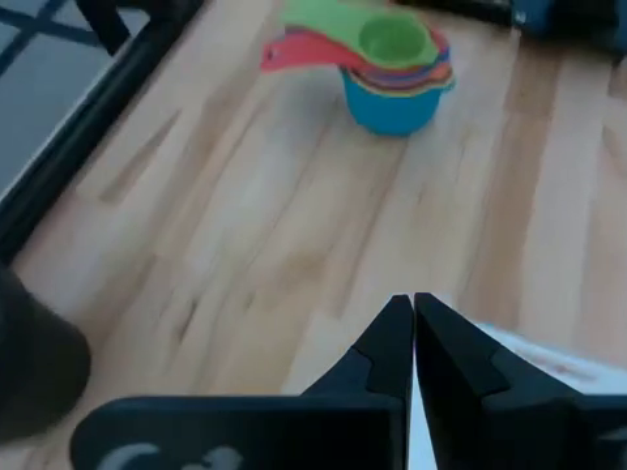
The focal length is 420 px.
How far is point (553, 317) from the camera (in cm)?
30.2
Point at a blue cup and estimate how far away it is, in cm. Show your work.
Pixel: (392, 116)
Opposite edges: (346, 99), (432, 115)
Size in pixels = √((432 − 346)² + (115 − 99)²) = 87 px
Physical size ≈ 7.1 cm
Depth = focal length × physical size ÷ size in pixels = 420 × 7.1 ÷ 87 = 34.3 cm
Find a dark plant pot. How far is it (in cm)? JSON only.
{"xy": [18, 347], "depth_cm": 20.4}
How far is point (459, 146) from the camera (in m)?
0.363
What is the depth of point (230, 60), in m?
0.396
